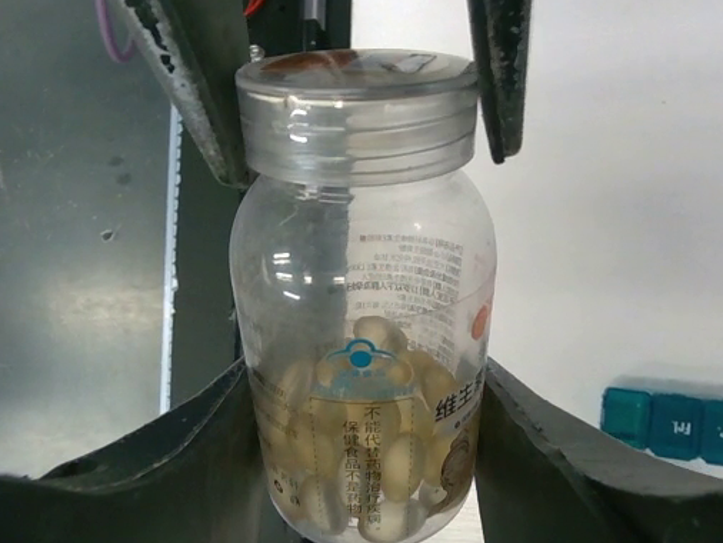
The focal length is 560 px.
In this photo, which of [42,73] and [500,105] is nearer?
[500,105]

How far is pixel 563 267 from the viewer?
0.386 meters

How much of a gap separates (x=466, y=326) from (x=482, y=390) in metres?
0.023

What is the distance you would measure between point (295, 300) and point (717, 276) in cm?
36.0

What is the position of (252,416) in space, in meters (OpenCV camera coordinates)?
(-0.023, 0.030, 0.116)

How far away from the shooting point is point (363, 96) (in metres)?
0.080

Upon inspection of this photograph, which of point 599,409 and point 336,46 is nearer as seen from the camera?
point 599,409

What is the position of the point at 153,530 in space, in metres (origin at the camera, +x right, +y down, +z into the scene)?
(-0.025, 0.031, 0.066)

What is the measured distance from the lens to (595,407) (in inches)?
14.56

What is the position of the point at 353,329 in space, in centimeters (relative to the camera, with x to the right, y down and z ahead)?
(-0.1, 1.0, 9.4)

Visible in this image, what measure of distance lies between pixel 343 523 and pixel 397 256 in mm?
61

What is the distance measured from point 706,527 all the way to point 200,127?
0.085m

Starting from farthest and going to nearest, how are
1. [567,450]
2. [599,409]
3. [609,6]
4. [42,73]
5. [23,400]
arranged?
[42,73]
[23,400]
[609,6]
[599,409]
[567,450]

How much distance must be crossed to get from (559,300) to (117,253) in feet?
1.192

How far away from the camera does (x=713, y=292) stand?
35.8 cm

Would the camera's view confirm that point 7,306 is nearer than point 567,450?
No

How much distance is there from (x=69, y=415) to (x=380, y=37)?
0.411 meters

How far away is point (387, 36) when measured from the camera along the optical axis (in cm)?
44.3

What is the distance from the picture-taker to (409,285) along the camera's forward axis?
93mm

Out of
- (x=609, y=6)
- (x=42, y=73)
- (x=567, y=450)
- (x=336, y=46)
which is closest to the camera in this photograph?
(x=567, y=450)

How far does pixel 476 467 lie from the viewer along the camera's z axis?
0.131 meters

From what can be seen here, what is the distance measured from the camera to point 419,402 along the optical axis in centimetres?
10.1

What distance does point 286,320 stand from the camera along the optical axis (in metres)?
0.097
